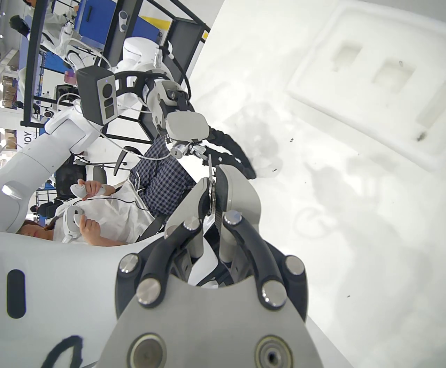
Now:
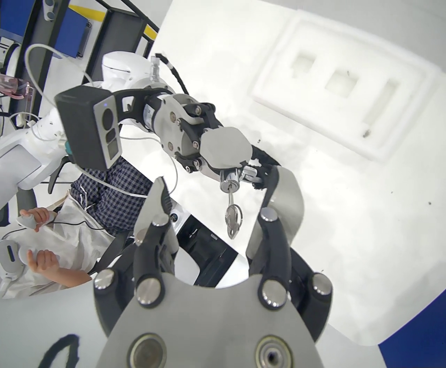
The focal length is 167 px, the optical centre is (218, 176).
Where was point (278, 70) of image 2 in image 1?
[317, 64]
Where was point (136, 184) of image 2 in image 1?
[177, 176]
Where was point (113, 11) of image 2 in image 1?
[177, 21]
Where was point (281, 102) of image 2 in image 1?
[318, 98]
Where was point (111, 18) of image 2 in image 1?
[175, 27]
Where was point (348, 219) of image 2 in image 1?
[390, 241]
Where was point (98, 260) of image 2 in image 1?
[140, 235]
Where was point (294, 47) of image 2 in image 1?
[337, 38]
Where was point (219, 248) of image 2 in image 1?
hidden
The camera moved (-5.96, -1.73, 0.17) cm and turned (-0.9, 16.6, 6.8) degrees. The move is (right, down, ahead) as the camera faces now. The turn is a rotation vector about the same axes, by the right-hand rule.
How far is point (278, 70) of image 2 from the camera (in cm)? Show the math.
Same point in image 1: (317, 64)
Lens distortion: too large to triangulate
Depth by eye ≈ 37.0 cm
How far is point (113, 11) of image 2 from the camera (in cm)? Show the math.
Same point in image 1: (177, 21)
Lens distortion: too large to triangulate
Depth by eye ≈ 87.1 cm
